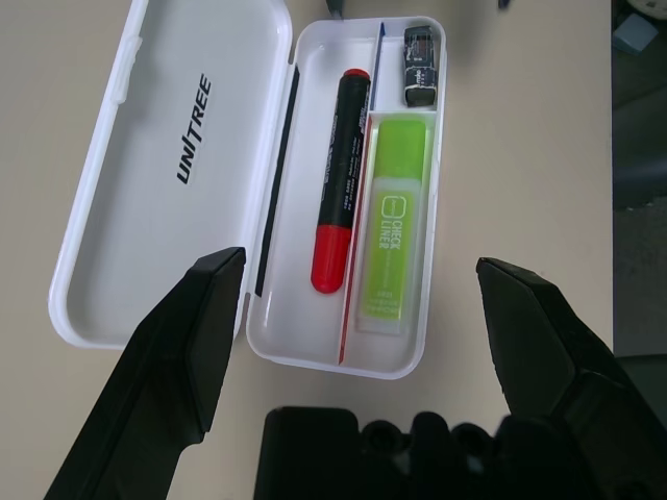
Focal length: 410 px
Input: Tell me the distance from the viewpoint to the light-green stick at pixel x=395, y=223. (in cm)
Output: 20.3 centimeters.
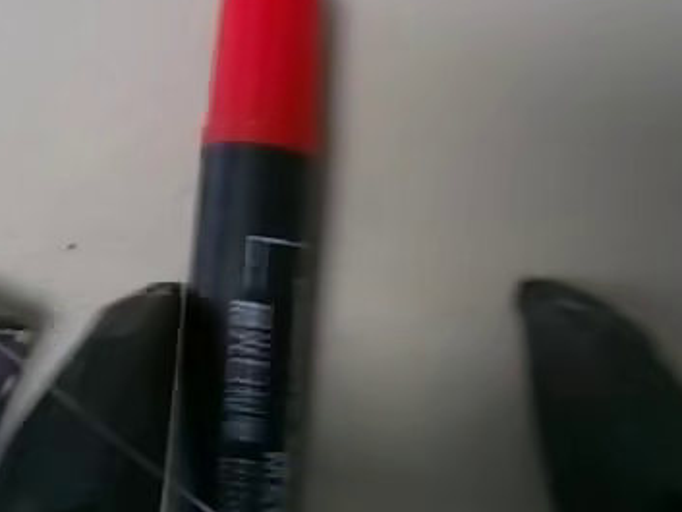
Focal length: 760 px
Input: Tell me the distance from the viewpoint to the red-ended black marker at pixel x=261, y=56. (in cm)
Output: 12.5 centimeters.
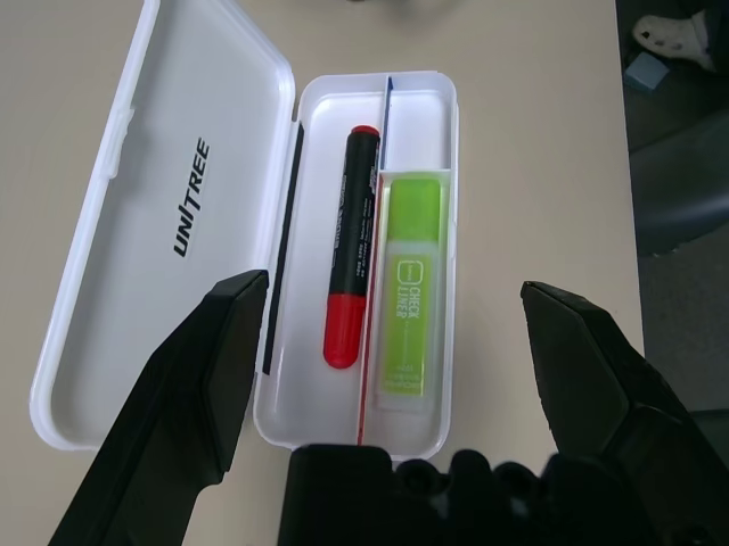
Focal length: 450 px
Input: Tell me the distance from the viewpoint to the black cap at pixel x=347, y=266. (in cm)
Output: 21.2 centimeters.
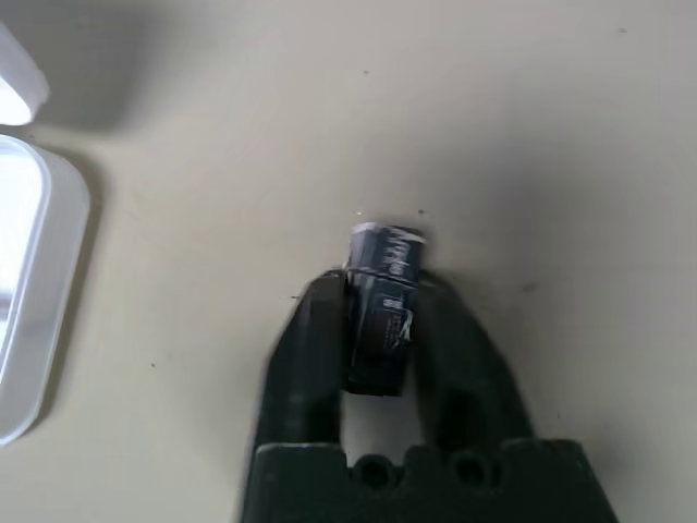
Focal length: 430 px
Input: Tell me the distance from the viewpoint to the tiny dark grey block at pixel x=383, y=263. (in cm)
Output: 10.6 centimeters.
